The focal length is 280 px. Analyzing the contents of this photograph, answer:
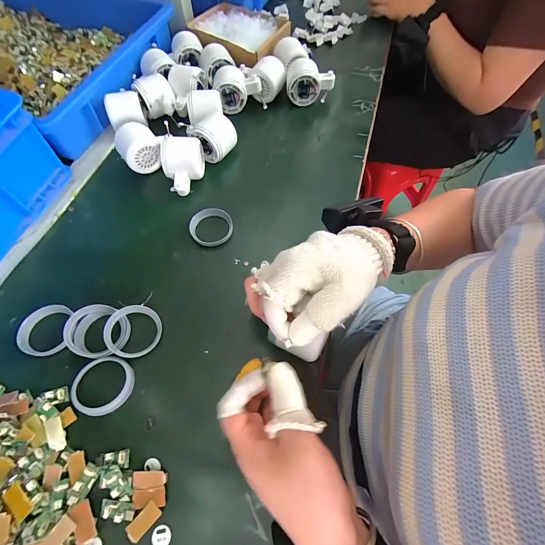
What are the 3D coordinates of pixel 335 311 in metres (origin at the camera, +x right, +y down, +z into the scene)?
(0.049, 0.031, 0.223)

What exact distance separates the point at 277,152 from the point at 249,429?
41.5 centimetres

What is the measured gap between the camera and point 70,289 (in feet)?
1.185

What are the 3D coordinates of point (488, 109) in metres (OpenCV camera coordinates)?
(0.502, -0.378, 0.659)

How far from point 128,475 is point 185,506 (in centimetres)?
6.2

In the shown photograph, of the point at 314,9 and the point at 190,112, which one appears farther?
the point at 314,9

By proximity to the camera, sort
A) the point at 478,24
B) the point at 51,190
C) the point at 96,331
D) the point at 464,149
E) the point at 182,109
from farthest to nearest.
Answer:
the point at 464,149
the point at 478,24
the point at 182,109
the point at 51,190
the point at 96,331

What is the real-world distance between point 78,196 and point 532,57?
2.926 feet

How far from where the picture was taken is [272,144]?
0.484 meters

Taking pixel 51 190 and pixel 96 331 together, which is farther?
pixel 51 190

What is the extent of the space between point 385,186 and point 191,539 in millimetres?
1042

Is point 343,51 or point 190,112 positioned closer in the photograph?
point 190,112

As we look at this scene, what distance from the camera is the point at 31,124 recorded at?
0.370 metres

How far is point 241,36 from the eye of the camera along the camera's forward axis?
557 mm

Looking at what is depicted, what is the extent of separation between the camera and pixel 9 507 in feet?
0.824

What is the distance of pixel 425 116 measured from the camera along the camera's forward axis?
2.382 ft

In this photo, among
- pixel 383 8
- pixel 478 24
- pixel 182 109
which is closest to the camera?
pixel 182 109

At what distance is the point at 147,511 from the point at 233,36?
0.747 m

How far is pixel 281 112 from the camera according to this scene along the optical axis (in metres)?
0.530

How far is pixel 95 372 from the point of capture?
0.309m

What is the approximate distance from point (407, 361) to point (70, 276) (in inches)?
16.07

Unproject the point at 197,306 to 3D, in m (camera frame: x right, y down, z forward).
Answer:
(-0.095, 0.043, 0.357)

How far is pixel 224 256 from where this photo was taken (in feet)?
1.265
